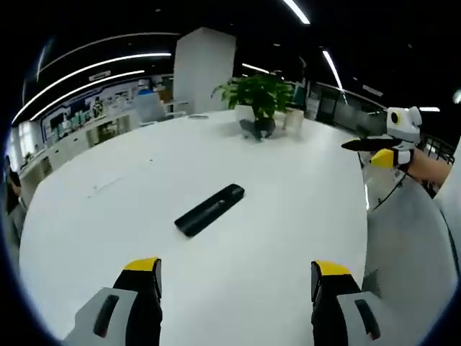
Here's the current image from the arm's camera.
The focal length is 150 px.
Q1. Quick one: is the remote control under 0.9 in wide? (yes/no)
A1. No.

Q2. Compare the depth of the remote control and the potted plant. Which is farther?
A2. Probably the potted plant.

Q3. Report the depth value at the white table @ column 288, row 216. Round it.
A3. Roughly 11 in.

